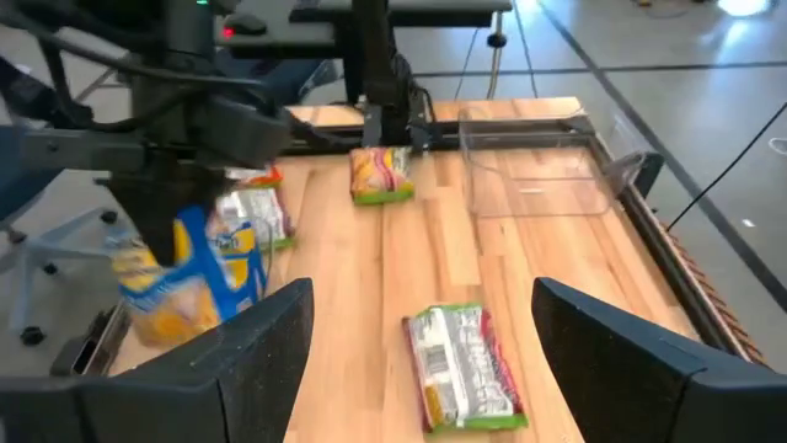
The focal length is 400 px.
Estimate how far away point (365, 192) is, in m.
0.65
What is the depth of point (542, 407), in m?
0.43
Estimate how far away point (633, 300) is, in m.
0.52
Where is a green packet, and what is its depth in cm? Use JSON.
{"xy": [471, 400], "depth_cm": 41.6}
